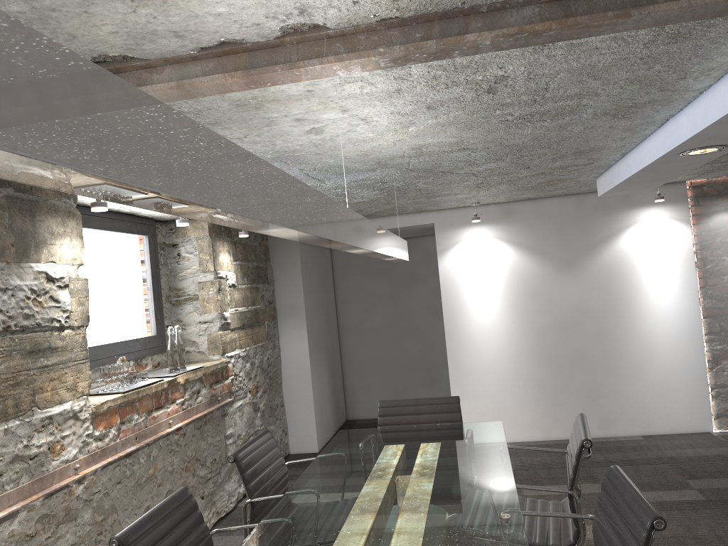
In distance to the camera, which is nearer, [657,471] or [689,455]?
[657,471]

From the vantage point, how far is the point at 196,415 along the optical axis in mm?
4054

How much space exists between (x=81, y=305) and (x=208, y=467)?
168 centimetres

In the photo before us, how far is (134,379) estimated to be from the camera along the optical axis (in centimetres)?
361

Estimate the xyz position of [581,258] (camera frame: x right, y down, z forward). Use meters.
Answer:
(1.92, -0.13, 5.56)

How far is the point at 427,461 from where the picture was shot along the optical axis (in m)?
2.80

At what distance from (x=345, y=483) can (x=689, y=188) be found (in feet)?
13.9

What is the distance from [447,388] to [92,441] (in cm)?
468

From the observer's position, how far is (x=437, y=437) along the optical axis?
10.5ft

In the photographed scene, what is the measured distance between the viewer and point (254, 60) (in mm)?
1640

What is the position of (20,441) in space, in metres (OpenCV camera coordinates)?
(-1.39, 0.68, 2.56)

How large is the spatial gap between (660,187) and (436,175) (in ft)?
8.58

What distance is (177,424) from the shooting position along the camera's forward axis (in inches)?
150

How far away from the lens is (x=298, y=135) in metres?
2.59

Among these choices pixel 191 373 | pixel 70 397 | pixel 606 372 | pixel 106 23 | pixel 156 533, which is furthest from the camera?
pixel 606 372

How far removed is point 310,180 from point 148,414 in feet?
5.28

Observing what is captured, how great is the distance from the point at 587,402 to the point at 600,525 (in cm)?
374

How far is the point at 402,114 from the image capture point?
2430mm

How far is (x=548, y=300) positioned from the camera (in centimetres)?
560

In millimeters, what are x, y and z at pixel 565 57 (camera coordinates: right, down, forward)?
(627, -669, 1960)

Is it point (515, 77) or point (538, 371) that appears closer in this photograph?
point (515, 77)

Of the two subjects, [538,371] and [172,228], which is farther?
[538,371]

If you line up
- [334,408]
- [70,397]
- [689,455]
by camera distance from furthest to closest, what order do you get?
[334,408], [689,455], [70,397]
